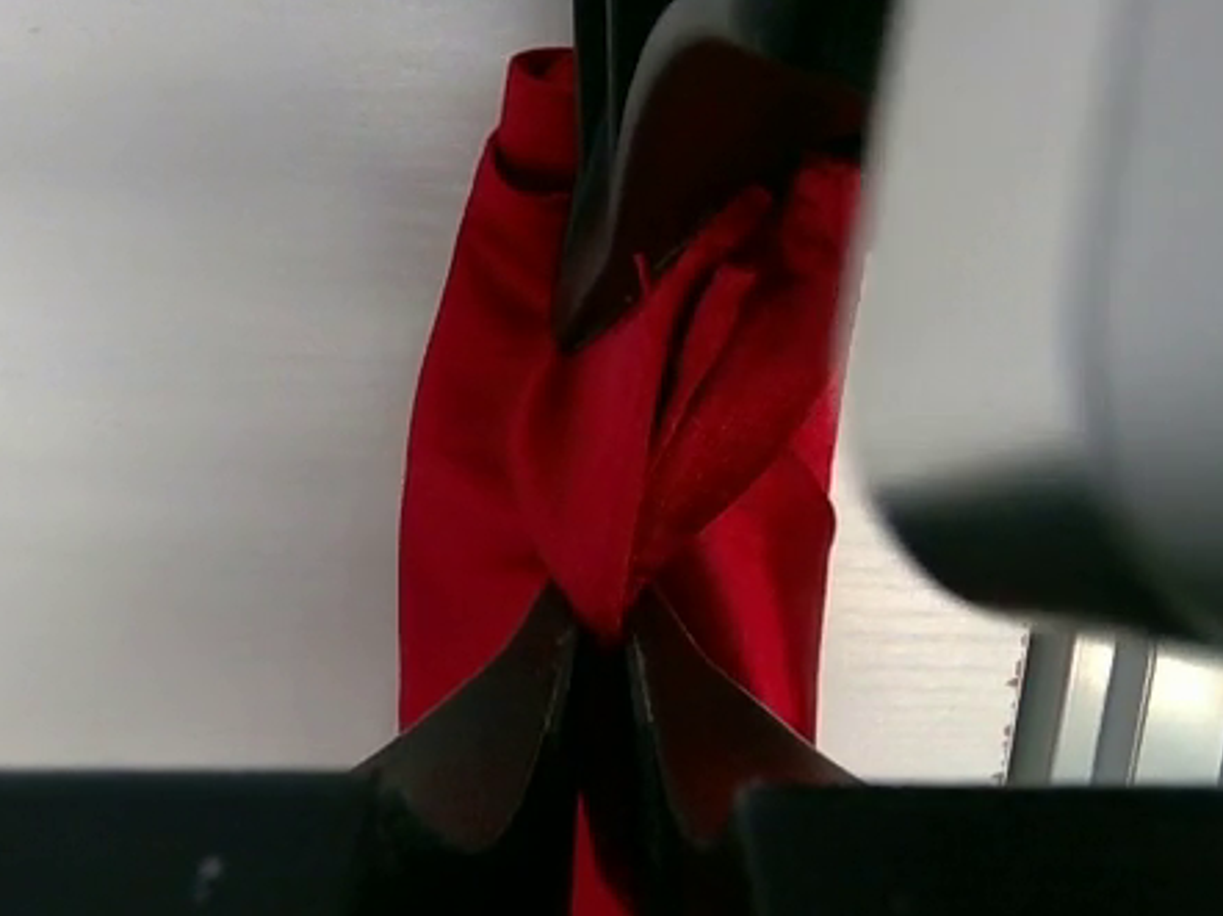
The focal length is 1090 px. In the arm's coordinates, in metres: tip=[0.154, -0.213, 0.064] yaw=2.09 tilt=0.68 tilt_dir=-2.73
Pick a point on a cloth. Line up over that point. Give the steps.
Cloth: pixel (657, 458)
Going straight down, the gripper lands at: (573, 500)
Error right in the image ≈ 0.007 m
Error up in the image ≈ 0.022 m
Image right, in the arm's axes = (cos(yaw), sin(yaw)) = (cos(2.09), sin(2.09)) = (-0.496, 0.868)
Image up, in the arm's axes = (-sin(yaw), cos(yaw)) = (-0.868, -0.496)
Move = error right * image right + error up * image up = 0.007 * (-0.496, 0.868) + 0.022 * (-0.868, -0.496) = (-0.023, -0.005) m
Goal = tip + move = (0.154, -0.213) + (-0.023, -0.005) = (0.131, -0.218) m
Distance to move = sqrt((-0.023)^2 + (-0.005)^2) = 0.024 m
Lined up before moving (within 0.02 m)? 0.024 >= 0.02, so no
